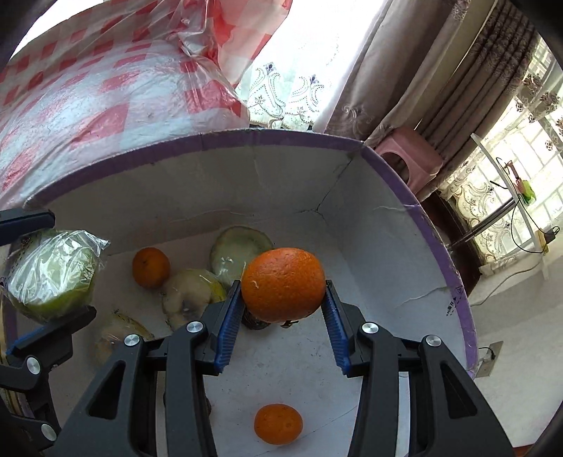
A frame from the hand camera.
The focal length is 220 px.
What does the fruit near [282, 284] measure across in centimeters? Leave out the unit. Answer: 4.1
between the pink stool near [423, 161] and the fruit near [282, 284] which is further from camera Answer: pink stool
